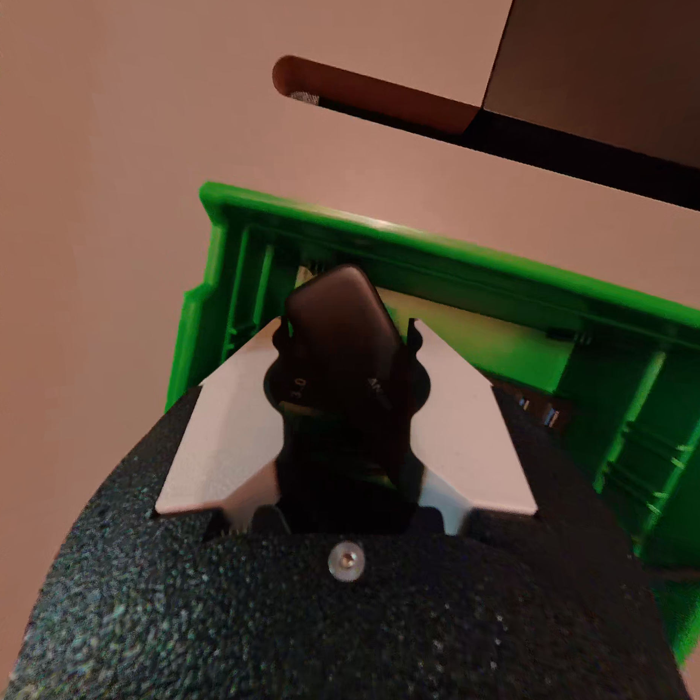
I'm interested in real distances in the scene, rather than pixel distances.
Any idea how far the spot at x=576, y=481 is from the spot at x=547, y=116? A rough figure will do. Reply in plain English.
The distance from the spot at x=576, y=481 to the spot at x=547, y=116 is 8 in.
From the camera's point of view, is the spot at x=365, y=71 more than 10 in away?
nope
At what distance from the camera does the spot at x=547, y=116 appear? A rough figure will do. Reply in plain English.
Measured from the camera, the spot at x=547, y=116 is 7 in away.
